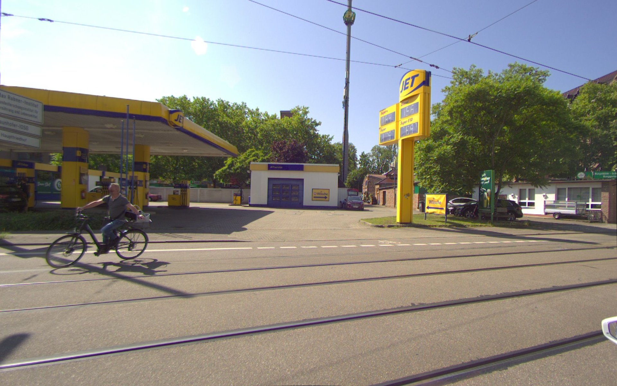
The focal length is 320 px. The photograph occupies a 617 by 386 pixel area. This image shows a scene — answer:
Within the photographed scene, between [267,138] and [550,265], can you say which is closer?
[550,265]

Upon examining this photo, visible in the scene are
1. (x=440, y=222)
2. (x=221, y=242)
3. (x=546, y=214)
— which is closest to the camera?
(x=221, y=242)

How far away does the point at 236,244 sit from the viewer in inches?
377

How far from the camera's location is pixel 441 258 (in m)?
8.02

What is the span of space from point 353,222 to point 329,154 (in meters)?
39.8

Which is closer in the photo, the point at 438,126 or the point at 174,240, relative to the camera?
the point at 174,240

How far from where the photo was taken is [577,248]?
34.5ft

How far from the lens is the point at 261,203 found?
33.3 metres

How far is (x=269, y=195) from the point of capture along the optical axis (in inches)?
1318

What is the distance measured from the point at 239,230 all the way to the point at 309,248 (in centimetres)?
496

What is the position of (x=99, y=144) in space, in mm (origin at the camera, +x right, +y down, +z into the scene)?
(-17771, -4112, 26561)

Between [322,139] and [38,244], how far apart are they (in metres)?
50.7

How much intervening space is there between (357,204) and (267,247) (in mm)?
23457

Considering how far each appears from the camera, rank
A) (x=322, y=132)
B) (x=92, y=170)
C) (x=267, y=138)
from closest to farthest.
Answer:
(x=92, y=170)
(x=267, y=138)
(x=322, y=132)

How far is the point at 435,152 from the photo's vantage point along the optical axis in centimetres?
2116

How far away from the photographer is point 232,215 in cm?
1943

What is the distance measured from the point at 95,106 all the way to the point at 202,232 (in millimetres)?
7979

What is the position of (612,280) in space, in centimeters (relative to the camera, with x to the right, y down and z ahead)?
(596, 161, 626)

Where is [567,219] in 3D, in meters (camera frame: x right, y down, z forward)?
(19.94, 1.80, 24.57)

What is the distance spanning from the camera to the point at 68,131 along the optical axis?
58.6 ft

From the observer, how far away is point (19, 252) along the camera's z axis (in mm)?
7415

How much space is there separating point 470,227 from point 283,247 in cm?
1211

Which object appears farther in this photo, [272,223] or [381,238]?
[272,223]
